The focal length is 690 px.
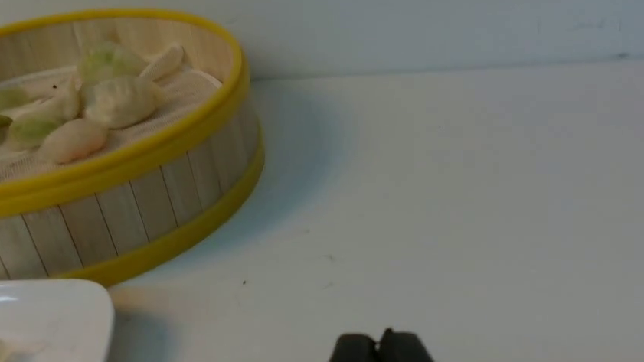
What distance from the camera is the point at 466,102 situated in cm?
52.2

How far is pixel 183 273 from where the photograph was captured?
1.283ft

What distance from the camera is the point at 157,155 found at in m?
0.376

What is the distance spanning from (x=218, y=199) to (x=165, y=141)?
58 millimetres

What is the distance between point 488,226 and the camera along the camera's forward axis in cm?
39.3

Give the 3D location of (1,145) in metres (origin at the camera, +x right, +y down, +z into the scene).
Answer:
(-0.214, -0.023, 0.479)

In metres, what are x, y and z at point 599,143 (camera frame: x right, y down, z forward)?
(0.183, -0.025, 0.453)

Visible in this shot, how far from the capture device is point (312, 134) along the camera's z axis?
507 millimetres

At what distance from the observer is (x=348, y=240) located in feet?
1.306

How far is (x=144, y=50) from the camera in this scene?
21.99 inches

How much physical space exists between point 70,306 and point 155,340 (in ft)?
0.147

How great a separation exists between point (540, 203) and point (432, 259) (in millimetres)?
82

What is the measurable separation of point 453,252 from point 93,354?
0.190 metres

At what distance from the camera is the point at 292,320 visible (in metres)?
0.348

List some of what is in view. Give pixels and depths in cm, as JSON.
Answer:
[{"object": "plate", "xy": [73, 316], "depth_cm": 34.8}]

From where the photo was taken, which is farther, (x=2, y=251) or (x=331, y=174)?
(x=331, y=174)

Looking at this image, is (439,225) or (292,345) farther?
(439,225)
